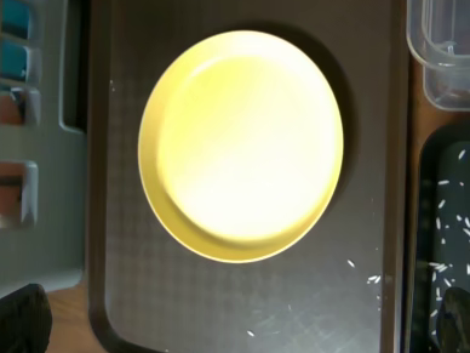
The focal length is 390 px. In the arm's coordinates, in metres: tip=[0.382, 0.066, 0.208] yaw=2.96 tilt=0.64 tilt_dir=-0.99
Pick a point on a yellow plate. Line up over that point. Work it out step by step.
Yellow plate: pixel (240, 146)
Where the gripper would land: (373, 230)
Offset right in the picture ≈ -0.107 m
Offset up in the picture ≈ 0.065 m
Picture right, in the arm's axes = (cos(yaw), sin(yaw)) = (cos(2.96), sin(2.96)) = (-0.984, 0.181)
Picture up, in the arm's axes = (-sin(yaw), cos(yaw)) = (-0.181, -0.984)
Move = offset right × picture right + offset up × picture up = -0.107 × (-0.984, 0.181) + 0.065 × (-0.181, -0.984) = (0.094, -0.083) m
Goal = tip + move = (0.382, 0.066) + (0.094, -0.083) = (0.476, -0.017) m
Distance to move = √(0.094² + (-0.083)²) = 0.125 m
Lined up to begin with (within 0.02 m)? 0.125 ≥ 0.02, so no
